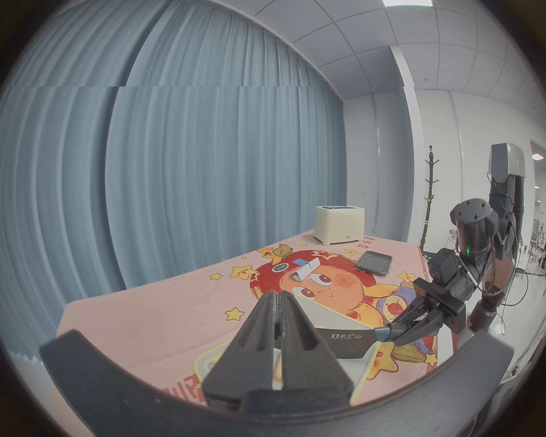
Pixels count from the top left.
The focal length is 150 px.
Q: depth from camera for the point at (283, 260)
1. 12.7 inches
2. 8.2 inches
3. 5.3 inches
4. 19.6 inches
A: 4
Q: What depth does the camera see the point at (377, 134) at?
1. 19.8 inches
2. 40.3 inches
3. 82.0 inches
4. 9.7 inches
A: 3
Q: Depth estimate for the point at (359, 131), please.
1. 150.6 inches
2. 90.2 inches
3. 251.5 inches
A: 2
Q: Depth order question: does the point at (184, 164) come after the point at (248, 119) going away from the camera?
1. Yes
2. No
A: 2
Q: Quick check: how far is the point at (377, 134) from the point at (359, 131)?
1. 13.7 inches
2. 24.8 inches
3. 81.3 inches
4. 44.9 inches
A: 1
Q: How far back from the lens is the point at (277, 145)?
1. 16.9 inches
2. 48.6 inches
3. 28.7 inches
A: 2
